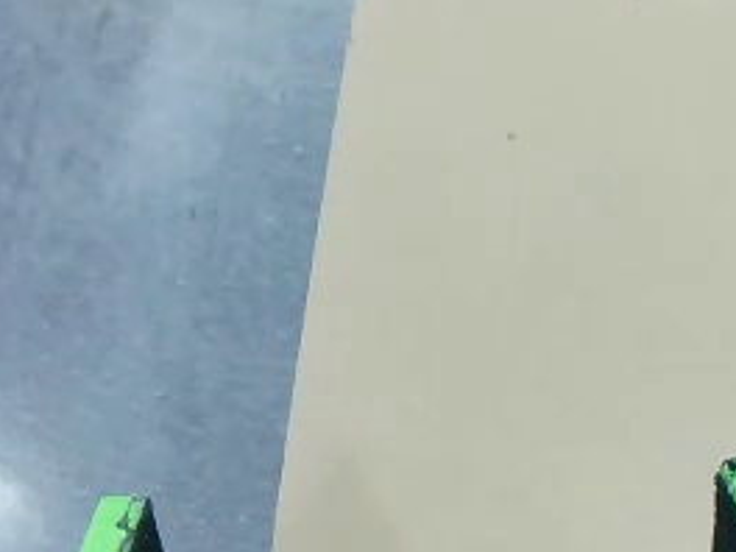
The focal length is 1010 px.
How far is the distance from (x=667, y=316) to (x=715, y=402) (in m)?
0.04

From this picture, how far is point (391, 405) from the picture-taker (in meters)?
0.40

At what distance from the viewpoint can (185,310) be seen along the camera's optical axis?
1.33 m

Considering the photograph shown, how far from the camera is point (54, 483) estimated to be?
4.200 feet

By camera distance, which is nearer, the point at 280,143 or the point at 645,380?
the point at 645,380

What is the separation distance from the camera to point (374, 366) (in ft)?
1.34

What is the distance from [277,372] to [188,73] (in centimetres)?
45.5

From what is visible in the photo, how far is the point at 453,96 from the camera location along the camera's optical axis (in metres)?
0.44

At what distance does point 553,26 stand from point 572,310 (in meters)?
0.13

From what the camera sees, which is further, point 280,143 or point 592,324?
point 280,143

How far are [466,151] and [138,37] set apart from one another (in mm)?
1131

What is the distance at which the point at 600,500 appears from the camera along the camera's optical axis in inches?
15.33

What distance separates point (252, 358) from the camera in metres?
1.31

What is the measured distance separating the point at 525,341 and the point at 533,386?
0.062ft

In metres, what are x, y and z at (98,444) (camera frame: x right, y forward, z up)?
(-0.356, 1.291, -0.222)

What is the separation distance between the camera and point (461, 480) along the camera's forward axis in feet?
1.29

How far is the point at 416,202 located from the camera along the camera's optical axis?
42.6cm

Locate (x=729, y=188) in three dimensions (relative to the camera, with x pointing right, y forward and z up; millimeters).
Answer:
(157, 419, 38)

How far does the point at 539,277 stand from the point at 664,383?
0.07 m

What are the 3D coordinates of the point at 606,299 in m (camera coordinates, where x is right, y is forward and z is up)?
(0.098, 0.410, -0.010)
